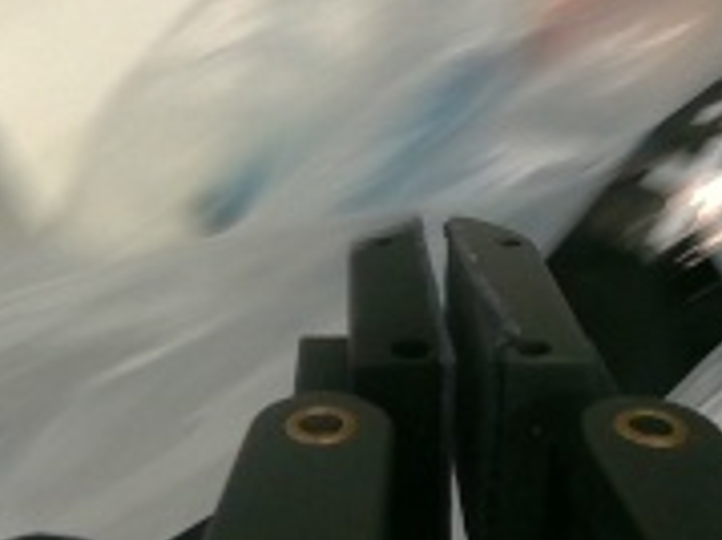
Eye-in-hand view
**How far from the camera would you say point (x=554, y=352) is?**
3.4 in

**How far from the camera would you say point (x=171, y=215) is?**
8.8 in

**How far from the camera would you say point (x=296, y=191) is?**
8.9 in

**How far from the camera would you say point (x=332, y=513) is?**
2.6 in

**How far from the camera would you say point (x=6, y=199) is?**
8.7 in

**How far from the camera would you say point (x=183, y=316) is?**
8.3 in

